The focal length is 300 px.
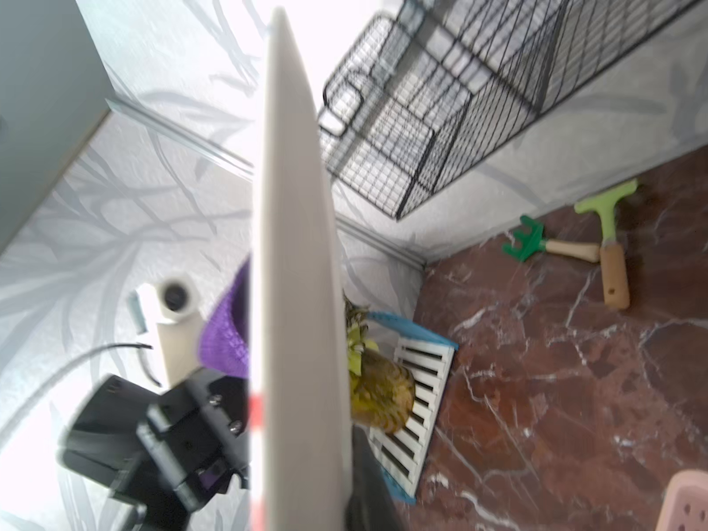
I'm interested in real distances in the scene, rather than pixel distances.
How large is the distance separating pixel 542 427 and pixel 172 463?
45.9cm

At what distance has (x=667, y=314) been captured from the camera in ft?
1.196

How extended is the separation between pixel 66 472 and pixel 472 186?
0.988 metres

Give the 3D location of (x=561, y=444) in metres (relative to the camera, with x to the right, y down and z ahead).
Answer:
(0.263, 0.213, 0.402)

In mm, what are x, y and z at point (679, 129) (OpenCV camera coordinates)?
(430, -168, 433)

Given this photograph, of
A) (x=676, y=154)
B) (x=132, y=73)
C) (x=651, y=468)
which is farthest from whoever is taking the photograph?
(x=132, y=73)

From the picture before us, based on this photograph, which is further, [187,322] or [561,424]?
[561,424]

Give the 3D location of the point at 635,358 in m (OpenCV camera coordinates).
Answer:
(0.325, 0.100, 0.373)

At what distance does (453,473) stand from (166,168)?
0.899 meters

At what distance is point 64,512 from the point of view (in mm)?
542

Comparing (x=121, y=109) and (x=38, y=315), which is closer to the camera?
(x=38, y=315)

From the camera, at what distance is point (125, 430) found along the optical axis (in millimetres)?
230

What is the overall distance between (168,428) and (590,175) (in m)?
0.657

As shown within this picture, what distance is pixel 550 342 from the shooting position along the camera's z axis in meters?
0.471

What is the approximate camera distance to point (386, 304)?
2.947ft

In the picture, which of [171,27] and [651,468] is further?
[171,27]

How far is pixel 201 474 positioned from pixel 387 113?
510 mm

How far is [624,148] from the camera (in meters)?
0.476

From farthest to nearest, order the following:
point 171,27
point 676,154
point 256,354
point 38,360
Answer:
1. point 38,360
2. point 171,27
3. point 676,154
4. point 256,354

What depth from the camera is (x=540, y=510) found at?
1.283 ft

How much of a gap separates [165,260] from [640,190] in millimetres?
902

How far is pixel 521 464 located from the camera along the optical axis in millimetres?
435

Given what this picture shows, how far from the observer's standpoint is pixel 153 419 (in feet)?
0.588
